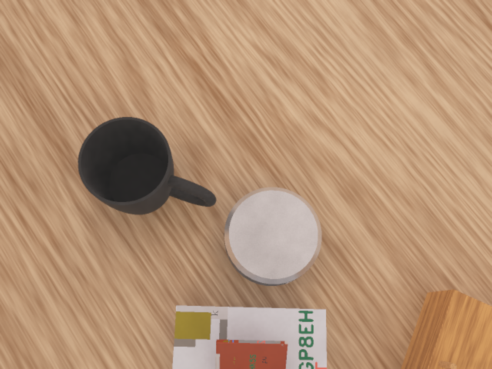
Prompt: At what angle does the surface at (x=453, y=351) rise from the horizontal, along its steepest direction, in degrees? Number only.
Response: 0

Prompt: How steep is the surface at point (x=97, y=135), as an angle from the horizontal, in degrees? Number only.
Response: 88

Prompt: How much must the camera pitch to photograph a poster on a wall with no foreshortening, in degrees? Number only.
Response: 75

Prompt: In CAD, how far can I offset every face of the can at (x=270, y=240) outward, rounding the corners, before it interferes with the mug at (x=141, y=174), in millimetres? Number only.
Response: 15

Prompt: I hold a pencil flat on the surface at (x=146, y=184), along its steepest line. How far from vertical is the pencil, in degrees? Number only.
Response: 90

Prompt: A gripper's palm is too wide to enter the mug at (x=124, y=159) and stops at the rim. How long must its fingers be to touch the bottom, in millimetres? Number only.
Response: 69

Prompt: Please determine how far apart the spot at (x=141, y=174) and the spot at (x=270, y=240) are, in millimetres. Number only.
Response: 141

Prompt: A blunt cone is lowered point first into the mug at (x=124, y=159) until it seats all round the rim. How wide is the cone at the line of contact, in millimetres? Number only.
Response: 70

